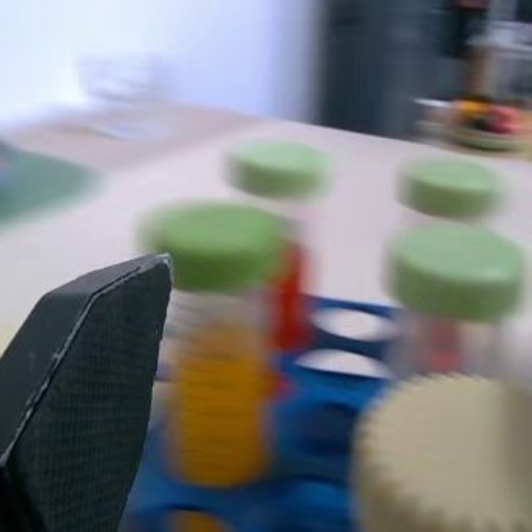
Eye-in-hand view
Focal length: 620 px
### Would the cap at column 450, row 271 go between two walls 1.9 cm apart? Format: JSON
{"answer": false}

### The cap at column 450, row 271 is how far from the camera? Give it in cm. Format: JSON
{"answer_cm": 14.9}

